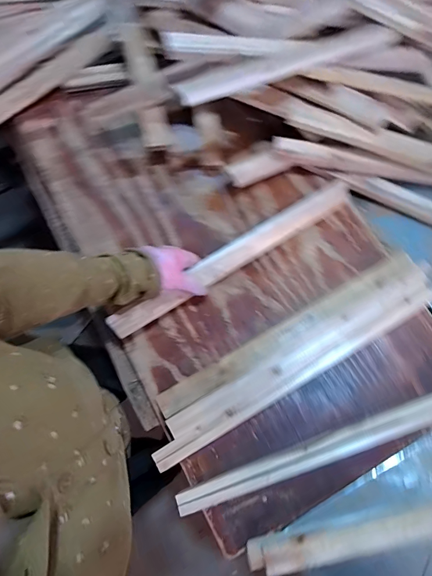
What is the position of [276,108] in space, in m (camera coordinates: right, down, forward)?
(0.122, -0.324, 0.663)

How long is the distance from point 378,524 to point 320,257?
45.2 cm

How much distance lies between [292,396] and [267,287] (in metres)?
0.20

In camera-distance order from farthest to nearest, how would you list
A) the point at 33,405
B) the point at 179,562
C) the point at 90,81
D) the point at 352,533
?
the point at 179,562
the point at 90,81
the point at 352,533
the point at 33,405

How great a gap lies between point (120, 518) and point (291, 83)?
69.9 centimetres

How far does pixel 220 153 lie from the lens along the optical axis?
2.415 ft

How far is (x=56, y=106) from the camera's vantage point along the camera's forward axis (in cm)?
85.6

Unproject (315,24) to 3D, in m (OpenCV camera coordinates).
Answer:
(0.191, -0.472, 0.657)

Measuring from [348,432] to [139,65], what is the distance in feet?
2.51

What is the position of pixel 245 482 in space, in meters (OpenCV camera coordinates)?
(0.047, 0.289, 0.469)

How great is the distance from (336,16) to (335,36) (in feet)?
0.11

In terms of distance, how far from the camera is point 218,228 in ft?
2.24

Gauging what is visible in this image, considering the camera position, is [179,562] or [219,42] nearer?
[219,42]

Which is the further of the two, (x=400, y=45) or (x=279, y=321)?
(x=400, y=45)

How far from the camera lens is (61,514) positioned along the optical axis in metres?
0.24

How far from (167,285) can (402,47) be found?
652 mm

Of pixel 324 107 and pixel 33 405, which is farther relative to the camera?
pixel 324 107

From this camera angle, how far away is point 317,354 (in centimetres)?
52.2

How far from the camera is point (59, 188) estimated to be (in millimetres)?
777

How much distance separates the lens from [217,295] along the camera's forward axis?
2.046 feet

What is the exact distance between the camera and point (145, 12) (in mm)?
765

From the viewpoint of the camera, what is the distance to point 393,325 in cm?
52.6

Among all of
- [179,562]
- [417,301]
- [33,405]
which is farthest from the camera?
[179,562]
